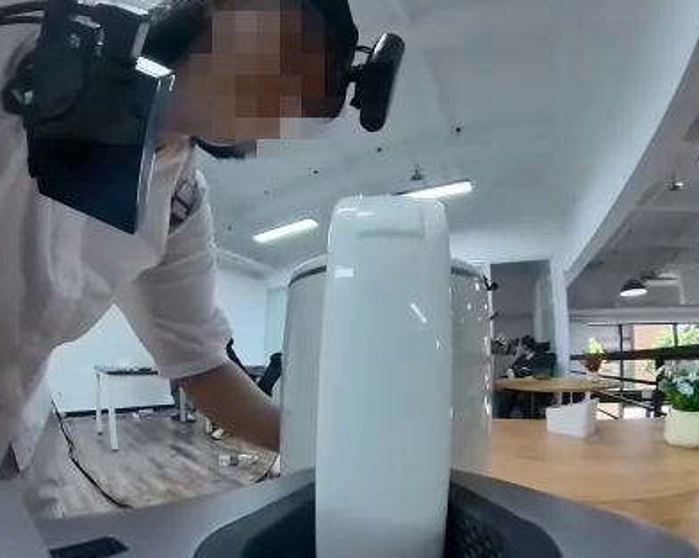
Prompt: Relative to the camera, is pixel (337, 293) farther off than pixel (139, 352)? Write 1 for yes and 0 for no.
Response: 0

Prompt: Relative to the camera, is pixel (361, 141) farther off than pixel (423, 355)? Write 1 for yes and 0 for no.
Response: 1

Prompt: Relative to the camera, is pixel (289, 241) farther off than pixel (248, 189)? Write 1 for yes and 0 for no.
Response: 1

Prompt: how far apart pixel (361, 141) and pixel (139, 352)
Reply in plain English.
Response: Pixel (361, 141) and pixel (139, 352) are 458 cm apart.

